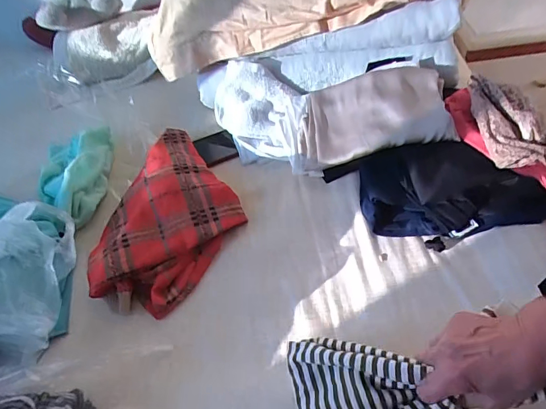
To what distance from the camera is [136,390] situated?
53.7cm

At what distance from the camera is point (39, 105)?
837mm

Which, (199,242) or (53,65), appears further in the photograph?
(53,65)

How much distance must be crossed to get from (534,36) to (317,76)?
63.7 cm

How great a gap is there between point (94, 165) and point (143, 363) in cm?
39.7

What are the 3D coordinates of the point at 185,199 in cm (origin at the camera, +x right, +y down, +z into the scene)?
(-14.6, -0.8, 68.3)

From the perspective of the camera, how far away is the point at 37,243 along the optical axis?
21.81 inches

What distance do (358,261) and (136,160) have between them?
489 millimetres

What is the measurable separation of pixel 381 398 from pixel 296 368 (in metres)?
0.104

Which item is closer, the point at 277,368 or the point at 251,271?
the point at 277,368

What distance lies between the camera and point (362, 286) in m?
0.608

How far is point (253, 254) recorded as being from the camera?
657 mm

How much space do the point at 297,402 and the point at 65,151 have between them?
2.035ft

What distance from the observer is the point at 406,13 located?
76.4 centimetres

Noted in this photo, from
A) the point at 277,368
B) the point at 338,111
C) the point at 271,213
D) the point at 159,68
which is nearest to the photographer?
the point at 277,368

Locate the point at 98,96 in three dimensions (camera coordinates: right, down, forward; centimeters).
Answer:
(-37.5, -23.2, 87.4)

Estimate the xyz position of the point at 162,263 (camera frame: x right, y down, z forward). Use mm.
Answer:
(-172, 92, 635)

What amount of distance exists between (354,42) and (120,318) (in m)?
0.645

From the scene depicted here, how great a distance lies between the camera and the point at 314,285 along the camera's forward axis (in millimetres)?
628

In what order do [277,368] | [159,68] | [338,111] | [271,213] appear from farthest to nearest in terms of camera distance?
[159,68]
[338,111]
[271,213]
[277,368]

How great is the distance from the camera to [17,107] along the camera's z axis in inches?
32.60

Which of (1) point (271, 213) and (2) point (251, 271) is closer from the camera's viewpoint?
(2) point (251, 271)

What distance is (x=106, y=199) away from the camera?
0.751m
